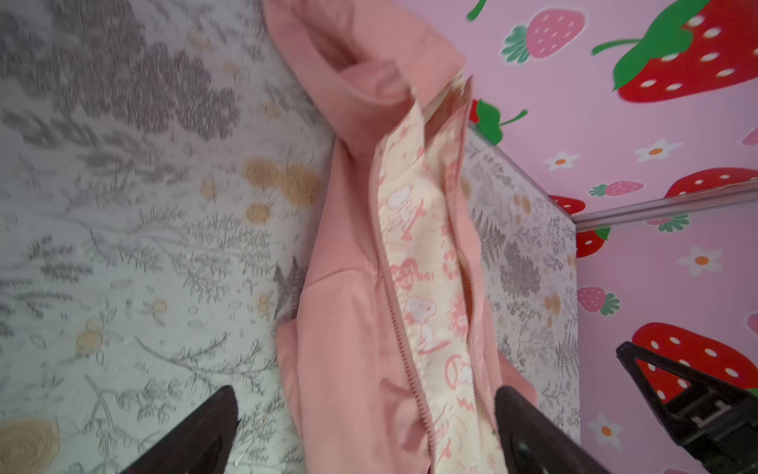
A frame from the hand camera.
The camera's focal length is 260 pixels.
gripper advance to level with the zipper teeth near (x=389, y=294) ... 165 millimeters
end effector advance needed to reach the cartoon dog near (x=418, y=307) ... 153 millimeters
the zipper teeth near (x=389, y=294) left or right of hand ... right
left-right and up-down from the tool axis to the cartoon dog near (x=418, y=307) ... 54 millimeters to the right / 82 millimeters down
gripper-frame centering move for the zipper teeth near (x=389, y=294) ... 25 millimeters to the right / 75 millimeters down
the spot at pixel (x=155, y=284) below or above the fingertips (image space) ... above
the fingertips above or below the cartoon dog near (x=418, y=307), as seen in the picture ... below
